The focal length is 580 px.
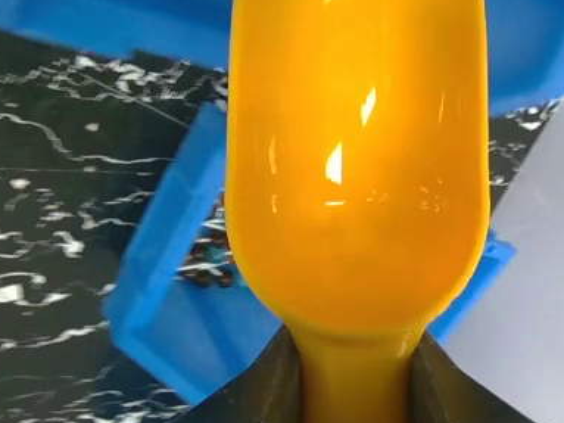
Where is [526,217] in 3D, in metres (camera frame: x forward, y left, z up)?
(0.559, -0.248, -0.005)

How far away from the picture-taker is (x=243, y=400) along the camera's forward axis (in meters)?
0.089

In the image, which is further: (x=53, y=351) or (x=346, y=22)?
(x=53, y=351)

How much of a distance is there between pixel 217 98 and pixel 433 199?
260mm

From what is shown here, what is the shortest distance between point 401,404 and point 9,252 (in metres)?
0.302

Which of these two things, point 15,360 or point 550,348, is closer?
point 15,360

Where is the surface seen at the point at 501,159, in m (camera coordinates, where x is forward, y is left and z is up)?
(0.536, -0.211, 0.050)

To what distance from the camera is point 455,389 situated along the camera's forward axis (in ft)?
0.288

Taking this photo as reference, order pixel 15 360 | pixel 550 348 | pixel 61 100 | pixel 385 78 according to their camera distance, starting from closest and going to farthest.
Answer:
pixel 385 78 < pixel 61 100 < pixel 15 360 < pixel 550 348

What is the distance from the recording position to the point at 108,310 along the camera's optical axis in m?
0.373

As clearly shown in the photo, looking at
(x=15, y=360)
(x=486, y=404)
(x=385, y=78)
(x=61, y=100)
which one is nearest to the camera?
(x=486, y=404)

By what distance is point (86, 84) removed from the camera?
313mm

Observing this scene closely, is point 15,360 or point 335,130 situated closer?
point 335,130

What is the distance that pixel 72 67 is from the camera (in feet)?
1.000

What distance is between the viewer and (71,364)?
432mm

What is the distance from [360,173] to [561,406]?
52.8cm

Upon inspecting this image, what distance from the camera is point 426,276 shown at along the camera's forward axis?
108 millimetres

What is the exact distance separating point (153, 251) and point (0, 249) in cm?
8.6

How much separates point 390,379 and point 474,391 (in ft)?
0.081

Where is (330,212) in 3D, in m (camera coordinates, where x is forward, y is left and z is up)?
(0.109, -0.009, 0.000)

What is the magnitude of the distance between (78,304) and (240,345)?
11.0 cm

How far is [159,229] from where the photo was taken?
341mm

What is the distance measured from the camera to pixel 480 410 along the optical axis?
3.09 inches
